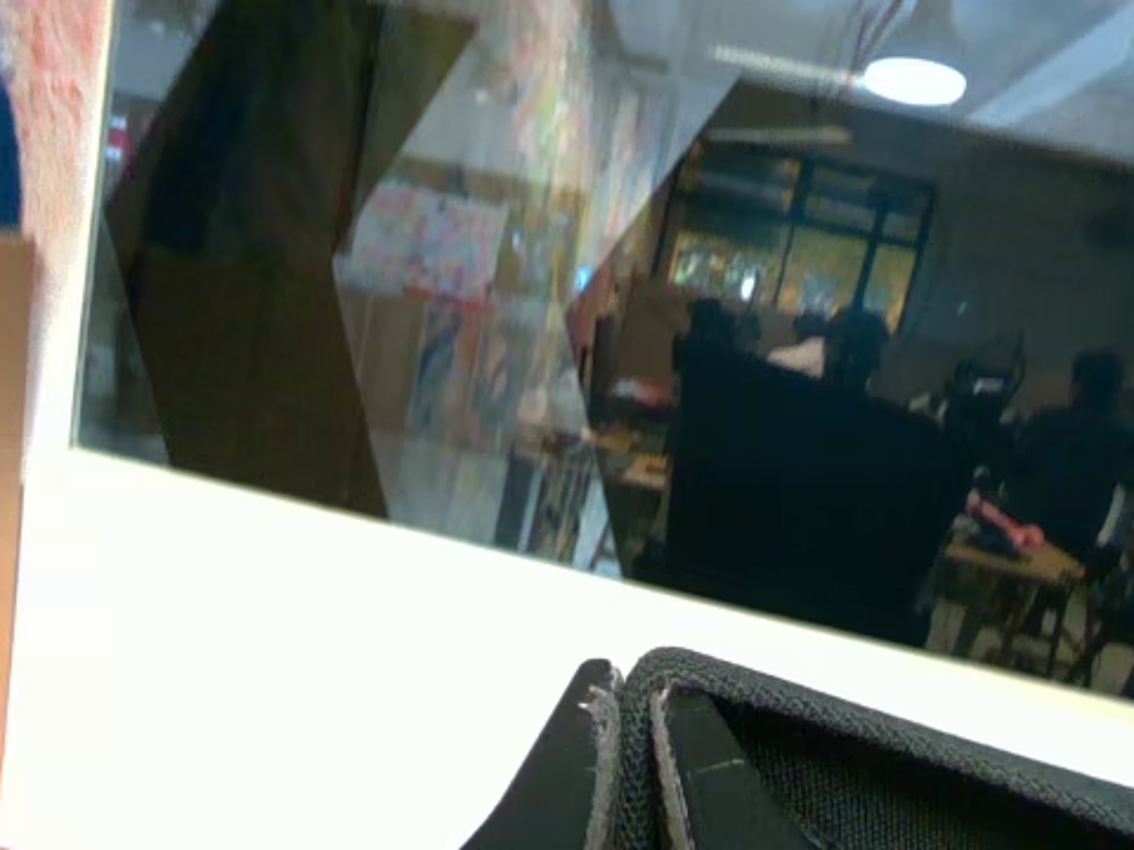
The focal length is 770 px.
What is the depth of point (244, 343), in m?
0.66
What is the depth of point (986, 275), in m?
0.59
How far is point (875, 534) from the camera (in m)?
0.63
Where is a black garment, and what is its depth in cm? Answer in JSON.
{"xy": [1085, 452], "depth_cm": 60.2}
